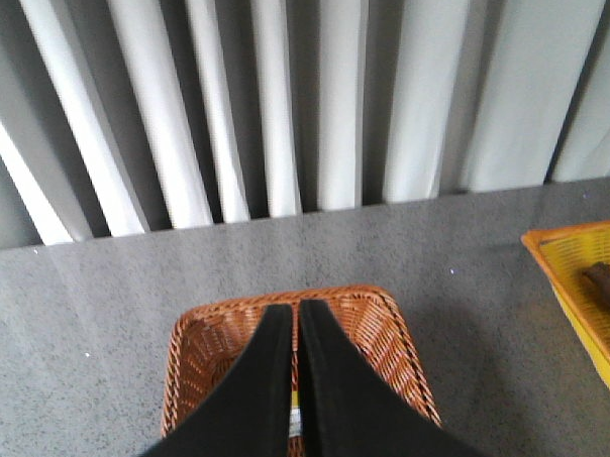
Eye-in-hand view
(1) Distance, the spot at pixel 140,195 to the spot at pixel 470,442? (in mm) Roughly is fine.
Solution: About 520 mm.
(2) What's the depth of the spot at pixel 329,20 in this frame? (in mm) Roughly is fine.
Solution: 571 mm.
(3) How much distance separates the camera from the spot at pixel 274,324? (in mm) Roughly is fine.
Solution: I'd say 101 mm.
